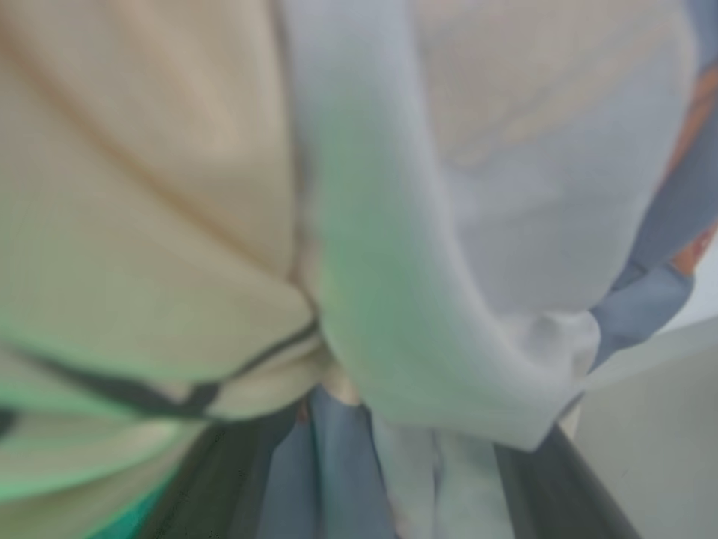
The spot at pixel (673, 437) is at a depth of 38.1 cm.
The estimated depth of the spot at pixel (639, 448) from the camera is 36.5 cm.
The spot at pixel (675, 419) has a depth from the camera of 39.4 cm.
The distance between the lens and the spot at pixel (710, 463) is 37.5 cm.
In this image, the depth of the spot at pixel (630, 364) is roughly 41.4 cm.
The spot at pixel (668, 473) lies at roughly 35.8 cm from the camera.
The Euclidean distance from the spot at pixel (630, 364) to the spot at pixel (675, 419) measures 7.9 cm.
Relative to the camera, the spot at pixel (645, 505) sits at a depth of 33.6 cm.
